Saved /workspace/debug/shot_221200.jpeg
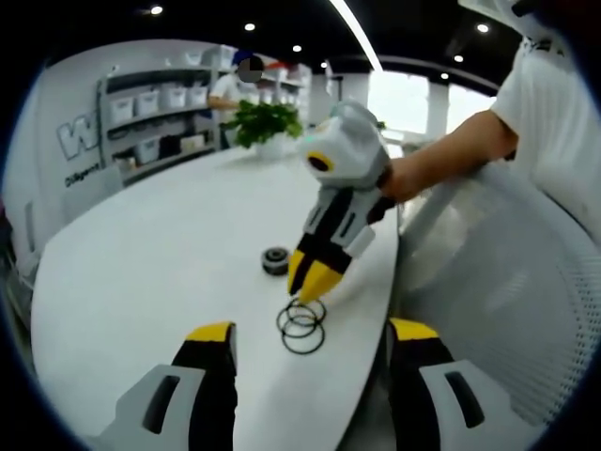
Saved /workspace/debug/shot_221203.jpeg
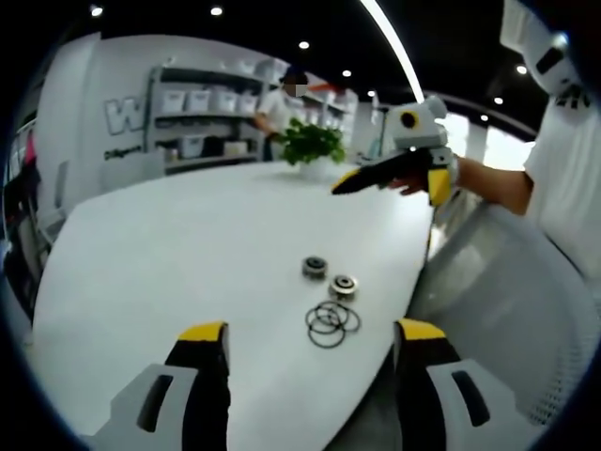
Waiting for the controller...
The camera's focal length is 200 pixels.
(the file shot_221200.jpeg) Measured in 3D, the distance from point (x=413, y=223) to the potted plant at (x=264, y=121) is 28.6 in.
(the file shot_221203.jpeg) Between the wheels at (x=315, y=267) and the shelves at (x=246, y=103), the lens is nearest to the wheels.
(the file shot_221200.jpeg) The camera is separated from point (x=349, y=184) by 7.6 in.
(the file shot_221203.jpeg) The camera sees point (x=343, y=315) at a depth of 9.5 in.
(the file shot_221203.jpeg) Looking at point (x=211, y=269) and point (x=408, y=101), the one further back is point (x=408, y=101).
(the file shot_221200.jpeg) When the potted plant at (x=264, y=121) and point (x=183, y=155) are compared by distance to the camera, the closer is the potted plant at (x=264, y=121).
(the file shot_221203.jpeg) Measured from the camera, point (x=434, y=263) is 13.3 in away.
